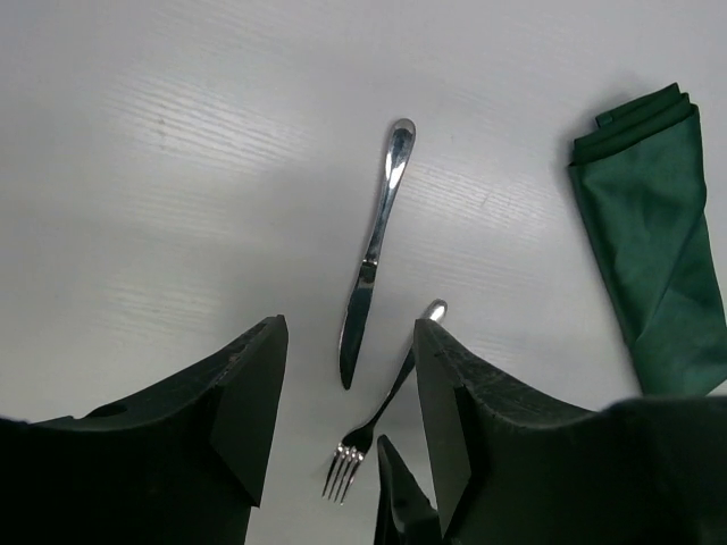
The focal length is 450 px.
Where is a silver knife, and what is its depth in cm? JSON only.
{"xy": [402, 136], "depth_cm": 28.9}
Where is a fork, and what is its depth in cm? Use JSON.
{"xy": [349, 454], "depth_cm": 33.2}
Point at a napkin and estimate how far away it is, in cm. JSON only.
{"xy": [637, 173], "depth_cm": 30.4}
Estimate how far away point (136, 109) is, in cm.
25.7
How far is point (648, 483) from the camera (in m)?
0.032
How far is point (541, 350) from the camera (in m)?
0.348
